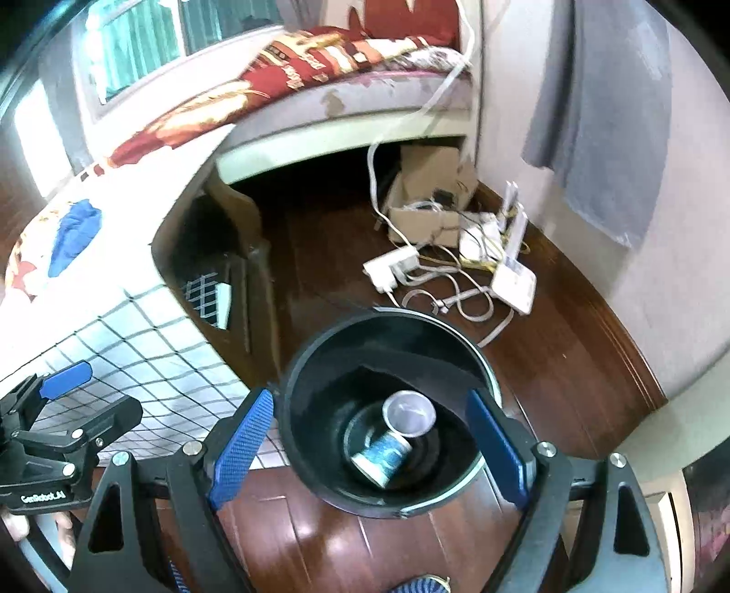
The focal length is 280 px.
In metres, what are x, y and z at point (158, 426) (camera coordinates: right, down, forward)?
(-0.330, 0.176, 0.325)

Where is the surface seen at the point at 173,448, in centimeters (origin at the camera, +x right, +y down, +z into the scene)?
(-37.4, 25.8, 39.7)

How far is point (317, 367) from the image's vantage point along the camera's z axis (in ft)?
1.153

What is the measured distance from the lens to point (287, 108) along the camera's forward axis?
539 mm

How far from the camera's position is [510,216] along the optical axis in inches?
29.71

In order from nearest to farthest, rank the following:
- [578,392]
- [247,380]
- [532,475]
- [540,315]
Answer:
[532,475], [247,380], [578,392], [540,315]

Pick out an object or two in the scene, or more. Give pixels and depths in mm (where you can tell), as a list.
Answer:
- bed (320,50)
- black round bin (323,426): 406 mm
- grey cloth (602,114)
- dark wooden floor (320,538): 373 mm
- power strip (393,269): 675 mm
- white router (516,283): 618 mm

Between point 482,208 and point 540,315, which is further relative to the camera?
point 482,208

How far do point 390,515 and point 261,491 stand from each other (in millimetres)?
355

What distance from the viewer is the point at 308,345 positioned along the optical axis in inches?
13.04

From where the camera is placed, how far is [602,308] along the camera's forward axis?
0.516 meters

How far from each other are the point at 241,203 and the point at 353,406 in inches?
21.34

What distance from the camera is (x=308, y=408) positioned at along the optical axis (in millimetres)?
350

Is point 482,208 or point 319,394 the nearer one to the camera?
point 319,394

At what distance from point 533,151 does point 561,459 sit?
1.844ft

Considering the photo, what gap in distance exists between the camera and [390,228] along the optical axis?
2.492 feet

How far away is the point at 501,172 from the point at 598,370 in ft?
2.140

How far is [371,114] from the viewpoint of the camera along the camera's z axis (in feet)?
2.044
